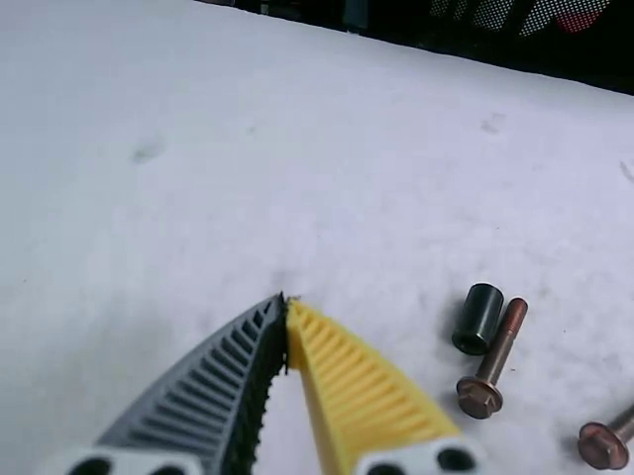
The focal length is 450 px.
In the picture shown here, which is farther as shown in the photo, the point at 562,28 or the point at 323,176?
the point at 562,28

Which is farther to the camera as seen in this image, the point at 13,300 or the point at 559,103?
the point at 559,103

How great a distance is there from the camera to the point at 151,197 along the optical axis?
0.255 metres

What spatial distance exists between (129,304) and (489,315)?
17.3cm

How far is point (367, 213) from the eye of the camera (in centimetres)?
27.1

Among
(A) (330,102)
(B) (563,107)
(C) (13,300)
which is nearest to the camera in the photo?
(C) (13,300)

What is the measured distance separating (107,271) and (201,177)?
3.15 inches

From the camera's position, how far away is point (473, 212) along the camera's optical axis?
0.937 ft

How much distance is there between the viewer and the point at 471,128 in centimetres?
34.4

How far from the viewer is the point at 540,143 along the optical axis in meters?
0.343

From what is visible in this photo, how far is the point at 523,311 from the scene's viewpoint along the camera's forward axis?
233mm

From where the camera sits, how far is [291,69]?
1.185 ft

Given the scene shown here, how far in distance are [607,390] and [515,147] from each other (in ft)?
0.605

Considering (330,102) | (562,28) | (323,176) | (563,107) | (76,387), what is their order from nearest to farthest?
1. (76,387)
2. (323,176)
3. (330,102)
4. (563,107)
5. (562,28)

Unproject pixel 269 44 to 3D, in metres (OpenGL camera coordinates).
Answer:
(-0.041, 0.166, -0.381)

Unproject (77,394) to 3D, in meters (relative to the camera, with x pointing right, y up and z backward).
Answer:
(-0.098, -0.063, -0.182)

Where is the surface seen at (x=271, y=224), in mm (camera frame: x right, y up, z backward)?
(-26, 8, -255)

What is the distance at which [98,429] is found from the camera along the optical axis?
0.574ft

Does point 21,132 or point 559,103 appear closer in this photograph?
point 21,132

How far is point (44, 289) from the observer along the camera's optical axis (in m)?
0.210

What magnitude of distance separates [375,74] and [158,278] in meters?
0.253

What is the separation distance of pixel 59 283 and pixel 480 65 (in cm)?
37.8

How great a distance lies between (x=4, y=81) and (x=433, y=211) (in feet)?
0.992
